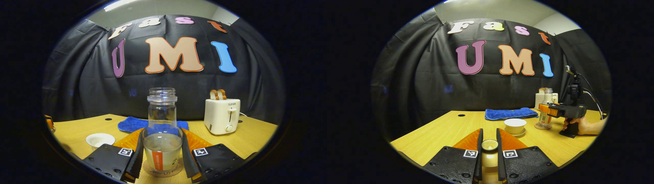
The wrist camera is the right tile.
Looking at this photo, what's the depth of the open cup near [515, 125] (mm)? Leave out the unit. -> 254
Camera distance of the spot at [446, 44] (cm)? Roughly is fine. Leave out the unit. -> 58
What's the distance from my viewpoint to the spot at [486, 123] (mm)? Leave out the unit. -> 408
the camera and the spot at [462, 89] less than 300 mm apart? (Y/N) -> N.
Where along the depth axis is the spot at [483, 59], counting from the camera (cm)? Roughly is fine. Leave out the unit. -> 53
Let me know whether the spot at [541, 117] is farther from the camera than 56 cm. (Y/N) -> N.
